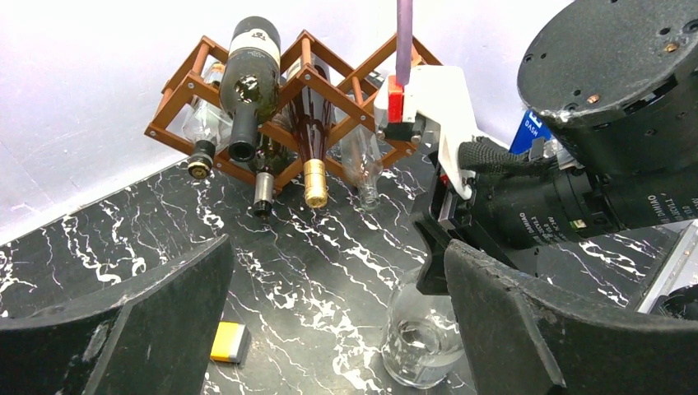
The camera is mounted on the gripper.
Distance of pixel column 72, row 355 from the lens?
Its depth is about 6 centimeters.
So which is further, pixel column 35, row 228 or pixel column 647, row 174?
It would be pixel column 35, row 228.
Is pixel column 593, row 146 nearer to the camera than pixel column 255, row 301, or the other way round?
Pixel column 593, row 146 is in front.
Quick one: depth of pixel column 207, row 194?
It's roughly 64 centimeters from the lens.
distance from camera to pixel column 452, row 34?
74 centimeters from the camera.
